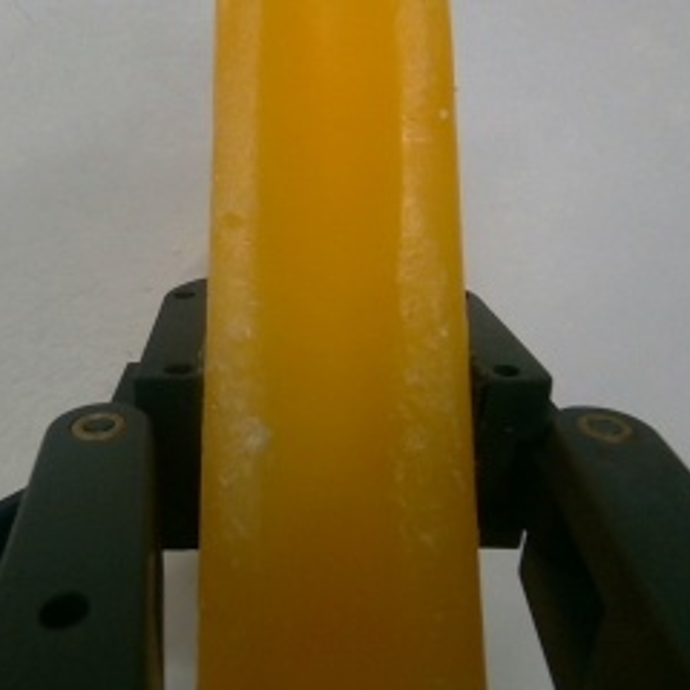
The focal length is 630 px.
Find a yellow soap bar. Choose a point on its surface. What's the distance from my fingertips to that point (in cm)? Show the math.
Where the fingertips would meet: at (303, 318), depth ≈ 10.8 cm
Yellow soap bar: at (337, 518), depth ≈ 7.1 cm
Forward = object depth - fingertip depth = 7.1 - 10.8 = -3.7 cm
Right of the fingertips ≈ 0.2 cm
Down from the fingertips ≈ 2.4 cm
Total distance = √(forward² + right² + down²) = √((-3.7)² + 0.2² + 2.4²) = 4.4 cm
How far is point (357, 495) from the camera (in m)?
0.071
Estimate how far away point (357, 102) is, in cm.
8.2
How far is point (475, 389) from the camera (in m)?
0.082
